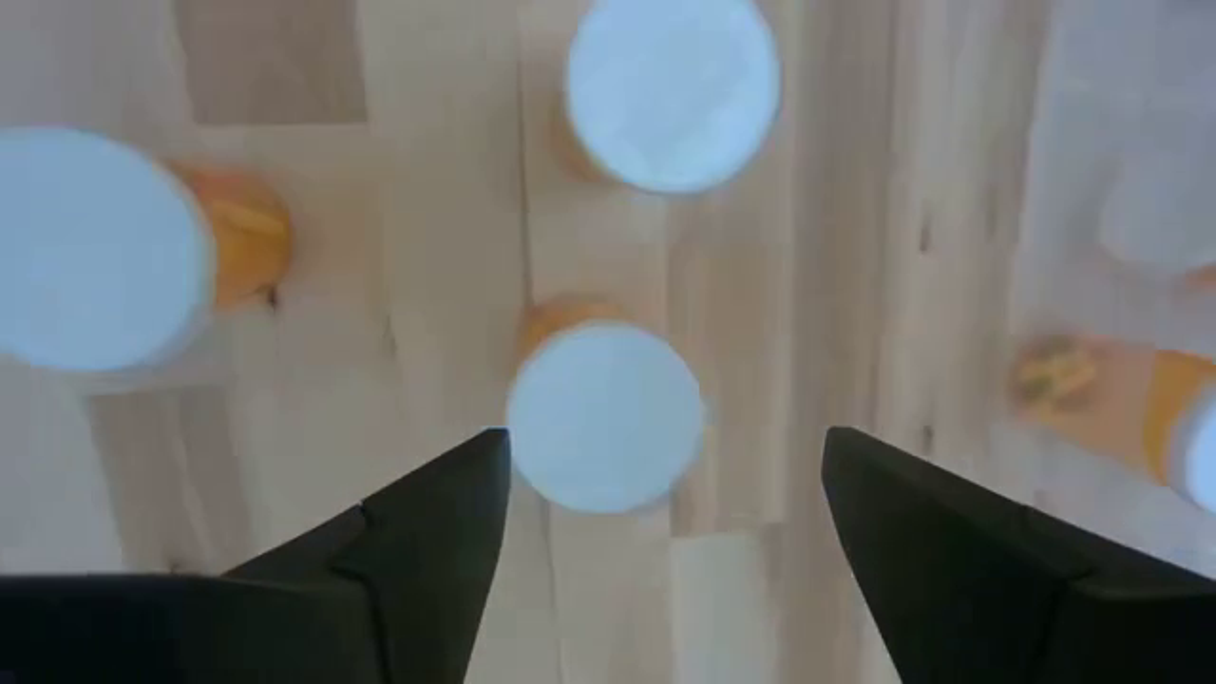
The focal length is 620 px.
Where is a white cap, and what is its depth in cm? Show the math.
Location: (107, 249)
Opposite edges: (107, 139), (107, 369)
Size in the image = 369 − 139 = 230 px
Actual size ≈ 4.3 cm
Distance from the camera = focal length × actual size / size in the image = 620 × 4.3 / 230 = 11.6 cm
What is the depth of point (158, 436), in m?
0.186
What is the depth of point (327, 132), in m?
0.175
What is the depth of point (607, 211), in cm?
19.4
